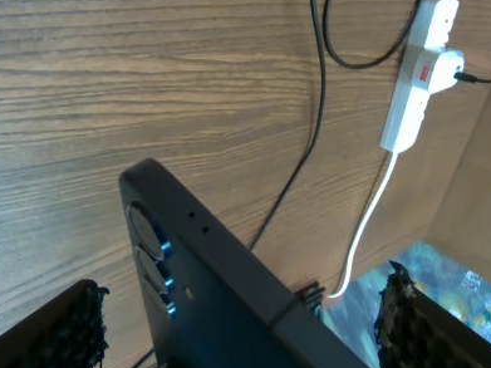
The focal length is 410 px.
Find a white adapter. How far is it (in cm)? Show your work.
Location: (431, 63)
Edge pixels: (399, 69), (455, 84)
Apparent span = √((455 − 399)² + (84 − 69)²) = 58 px
True span ≈ 6.9 cm
Depth = focal length × true span / apparent span = 410 × 6.9 / 58 = 48.8 cm
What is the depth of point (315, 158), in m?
0.493
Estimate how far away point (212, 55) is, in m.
0.332
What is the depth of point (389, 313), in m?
0.087
